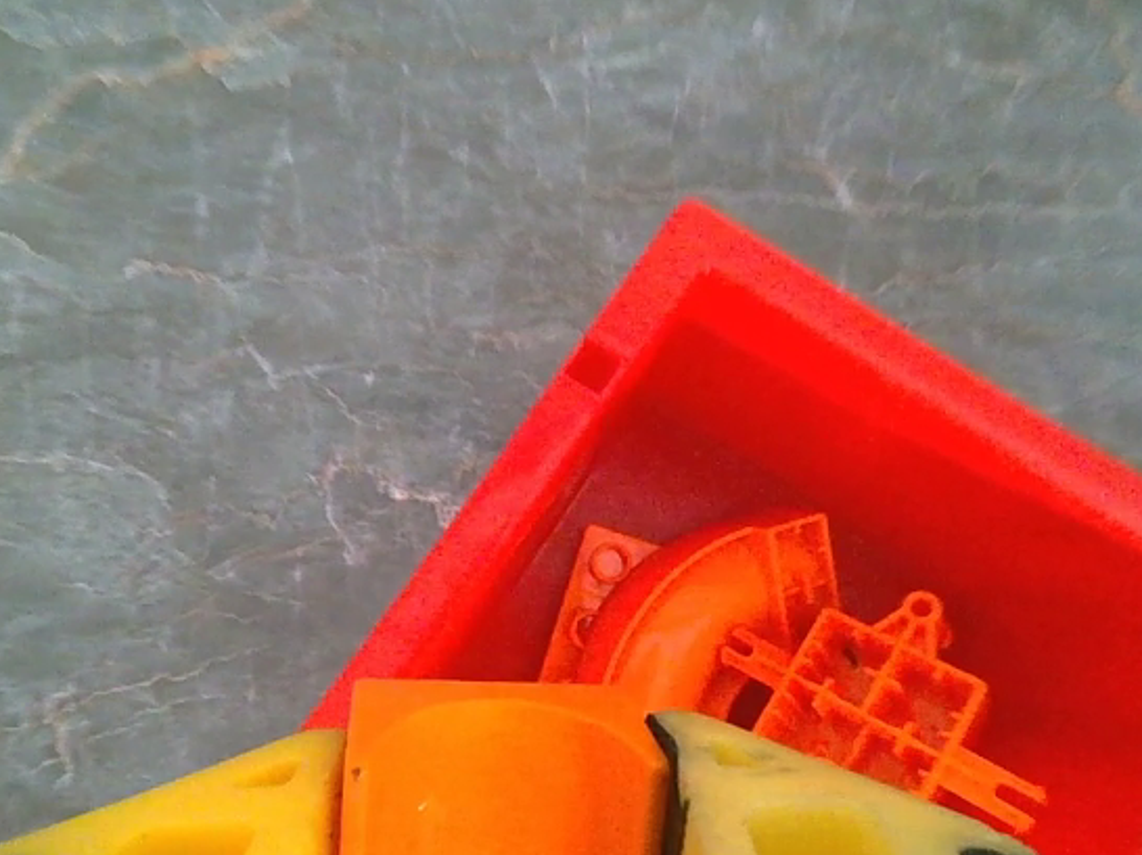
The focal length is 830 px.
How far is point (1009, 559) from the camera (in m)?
0.156
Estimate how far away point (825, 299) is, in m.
0.135
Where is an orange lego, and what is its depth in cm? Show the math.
Location: (503, 812)
Opposite edges: (341, 817), (660, 826)
Span in pixels = sqrt((660 - 341)^2 + (826 - 817)^2) = 319 px
Physical span: about 3.0 cm
Distance = focal length * physical span / span in pixels = 830 * 3.0 / 319 = 7.8 cm
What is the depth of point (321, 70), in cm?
23.5
